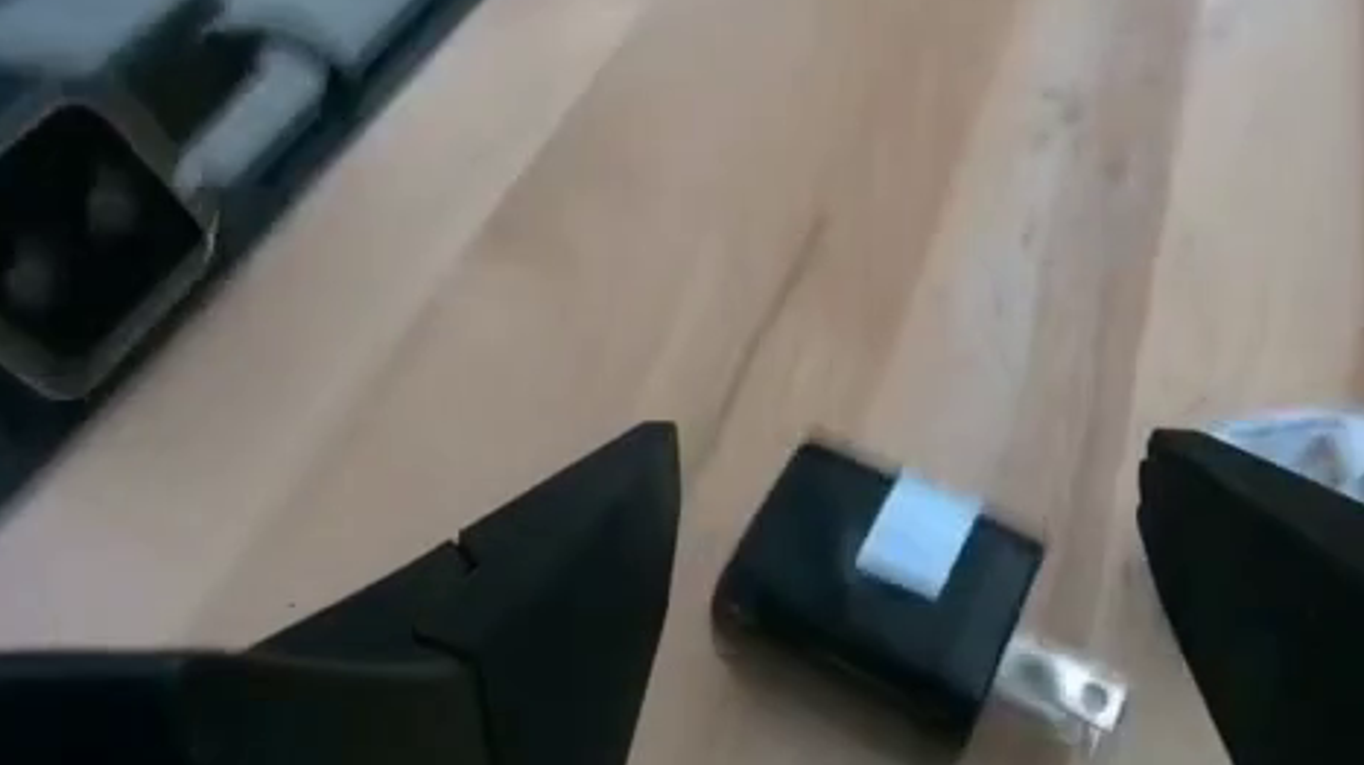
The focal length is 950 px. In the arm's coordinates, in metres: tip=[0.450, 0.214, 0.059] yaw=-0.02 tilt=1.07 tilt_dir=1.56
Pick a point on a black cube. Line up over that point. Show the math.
Black cube: pixel (880, 591)
Spot straight below the gripper: (894, 556)
Offset right in the image: about -0.002 m
Offset up in the image: about -0.005 m
Image right, in the arm's axes = (cos(yaw), sin(yaw)) = (cos(-0.02), sin(-0.02)) = (1.000, -0.020)
Image up, in the arm's axes = (-sin(yaw), cos(yaw)) = (0.020, 1.000)
Move = offset right * image right + offset up * image up = -0.002 * (1.000, -0.020) + (-0.005) * (0.020, 1.000) = (-0.002, -0.005) m
New position = tip + move = (0.450, 0.214) + (-0.002, -0.005) = (0.448, 0.209) m
Length of the move = sqrt((-0.002)^2 + (-0.005)^2) = 0.005 m
Lined up before the move (within 0.02 m)? 0.005 < 0.02, so yes
